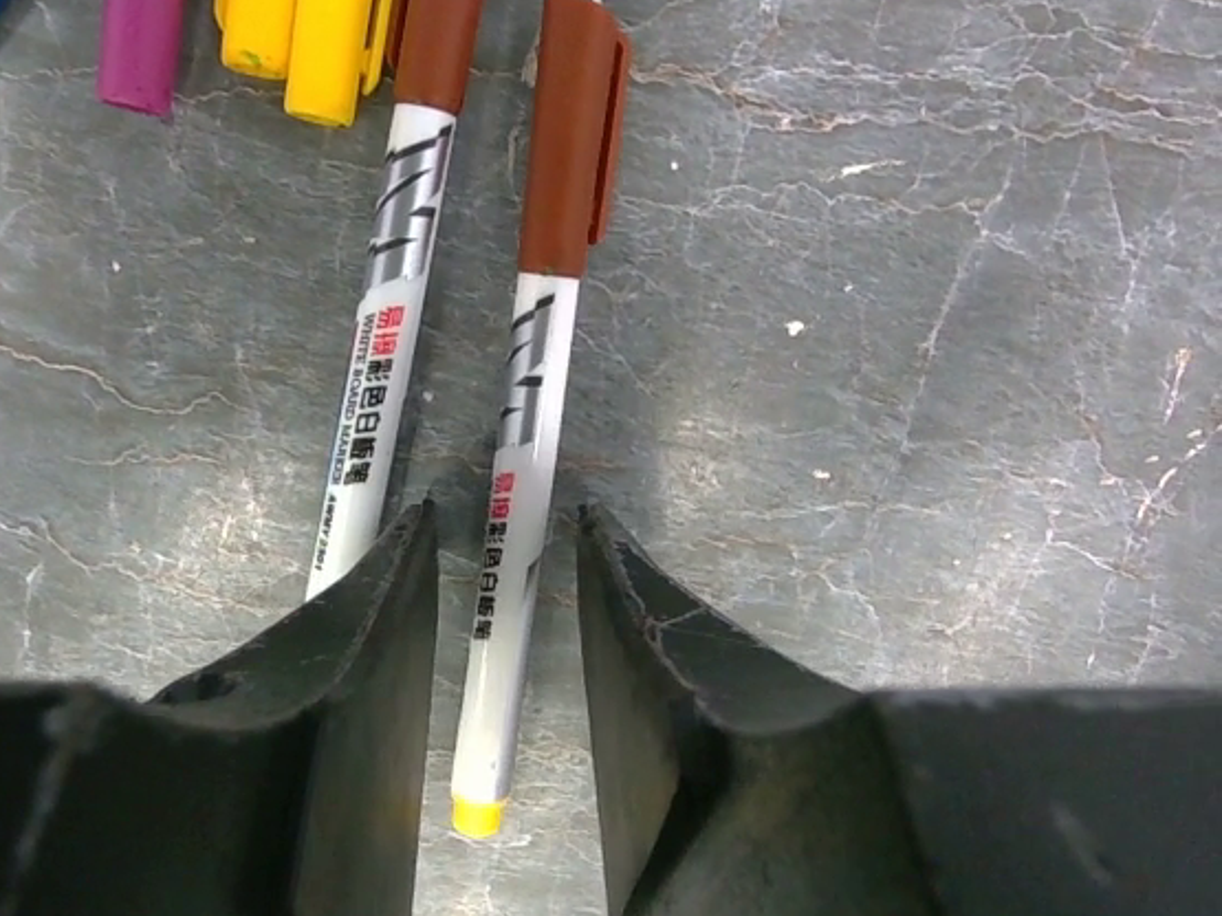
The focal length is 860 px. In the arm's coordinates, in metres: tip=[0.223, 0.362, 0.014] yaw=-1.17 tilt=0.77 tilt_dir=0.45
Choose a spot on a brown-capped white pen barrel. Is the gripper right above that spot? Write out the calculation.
Brown-capped white pen barrel: pixel (529, 379)
Where the gripper would land: (506, 533)
Offset right in the picture ≈ 0.004 m
Offset up in the picture ≈ 0.027 m
Picture right, in the arm's axes = (cos(yaw), sin(yaw)) = (cos(-1.17), sin(-1.17)) = (0.390, -0.921)
Picture up, in the arm's axes = (-sin(yaw), cos(yaw)) = (0.921, 0.390)
Move = offset right × picture right + offset up × picture up = 0.004 × (0.390, -0.921) + 0.027 × (0.921, 0.390) = (0.026, 0.007) m
Goal = tip + move = (0.223, 0.362) + (0.026, 0.007) = (0.249, 0.369) m
Distance to move = √(0.026² + 0.007²) = 0.027 m
Lined up (within 0.02 m)? 0.027 ≥ 0.02, so no
